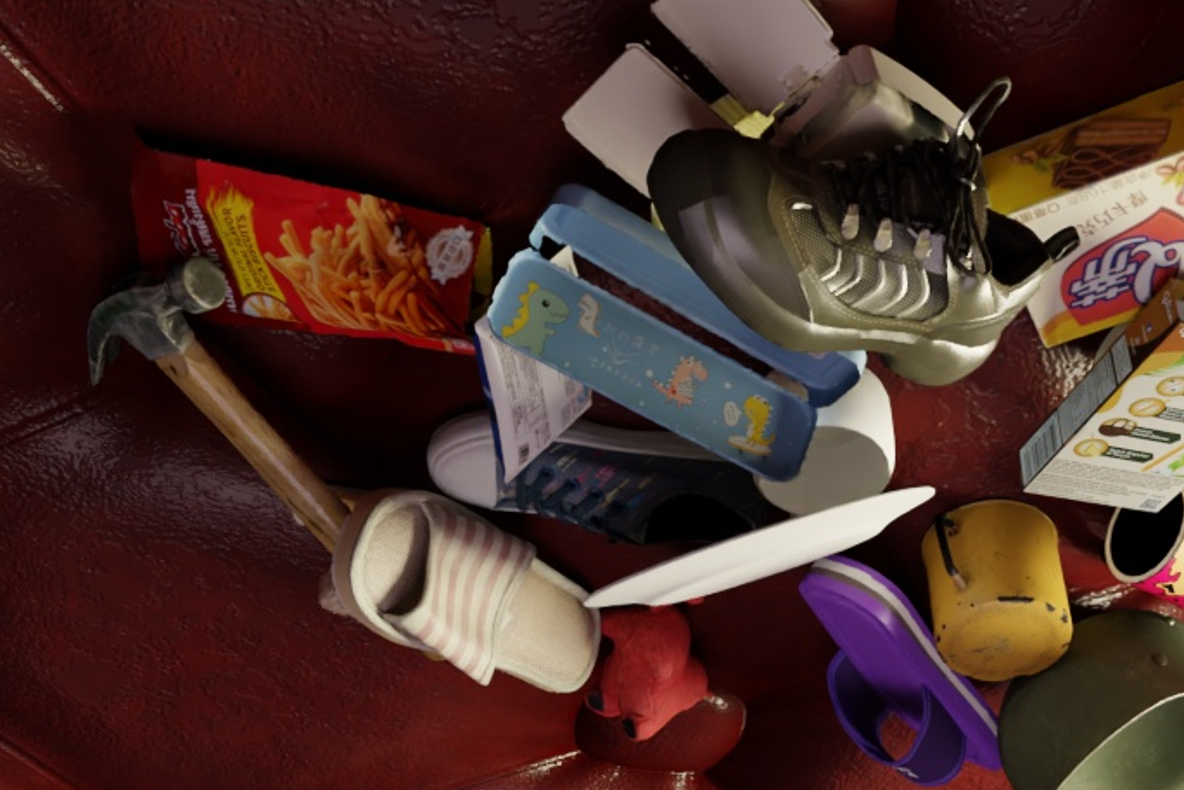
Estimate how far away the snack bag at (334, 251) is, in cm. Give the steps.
Opposite edges: (133, 214), (489, 289)
Real span parallel to the image plane ≈ 21.5 cm
Span in pixels = sqrt((489 - 133)^2 + (289 - 214)^2) = 364 px
Focal length ≈ 1590 px
Depth = focal length * real span / span in pixels = 1590 * 21.5 / 364 = 93.9 cm
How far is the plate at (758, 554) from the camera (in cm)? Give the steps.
Opposite edges: (584, 605), (935, 490)
Real span parallel to the image plane ≈ 24.4 cm
Span in pixels = sqrt((935 - 584)^2 + (605 - 490)^2) = 369 px
Depth = focal length * real span / span in pixels = 1590 * 24.4 / 369 = 105.1 cm
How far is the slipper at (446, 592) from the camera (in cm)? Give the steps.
Opposite edges: (341, 529), (597, 656)
Real span parallel to the image plane ≈ 19.6 cm
Span in pixels = sqrt((597 - 341)^2 + (656 - 529)^2) = 286 px
Depth = focal length * real span / span in pixels = 1590 * 19.6 / 286 = 109.0 cm
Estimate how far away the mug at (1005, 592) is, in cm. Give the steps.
Opposite edges: (996, 499), (996, 683)
Real span parallel to the image plane ≈ 13.1 cm
Span in pixels = 683 - 499 = 184 px
Depth = focal length * real span / span in pixels = 1590 * 13.1 / 184 = 113.2 cm
